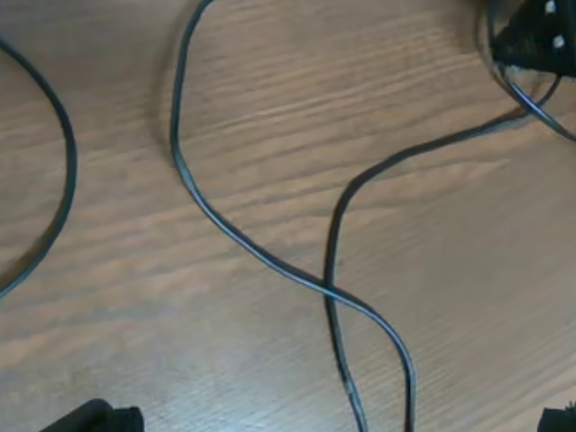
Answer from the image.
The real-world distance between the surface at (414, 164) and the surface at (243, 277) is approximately 14.5 centimeters.
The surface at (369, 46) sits 40.4 centimeters from the camera.
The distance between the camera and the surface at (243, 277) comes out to 35.0 centimeters.
